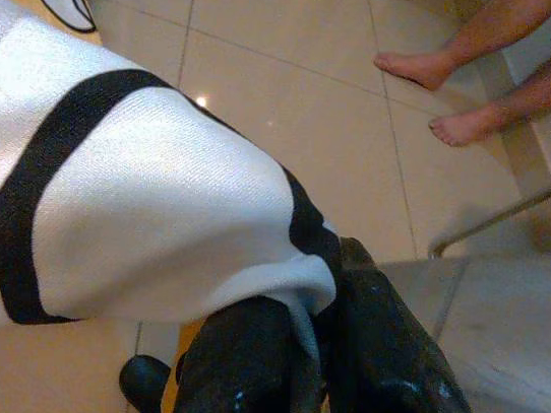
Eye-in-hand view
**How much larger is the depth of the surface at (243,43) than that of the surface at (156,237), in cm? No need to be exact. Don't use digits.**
Eighty-five centimetres.

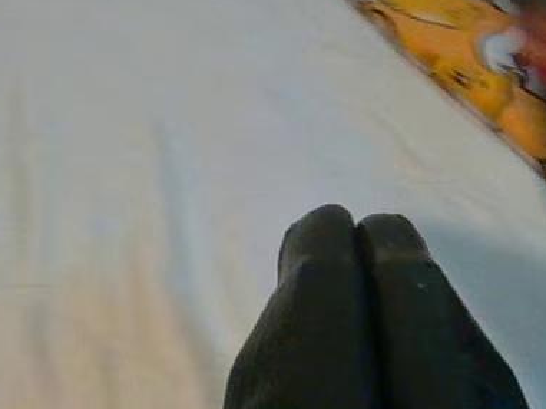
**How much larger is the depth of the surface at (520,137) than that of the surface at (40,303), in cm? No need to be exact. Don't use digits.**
Seventeen centimetres.

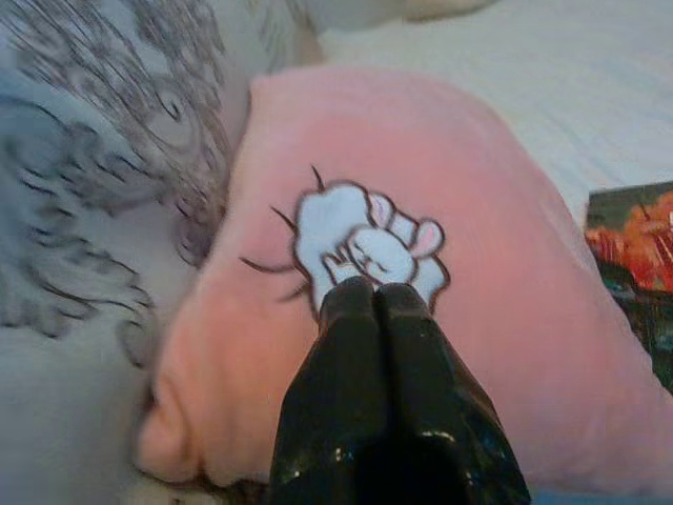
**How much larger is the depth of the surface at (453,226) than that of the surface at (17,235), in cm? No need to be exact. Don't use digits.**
Eight centimetres.

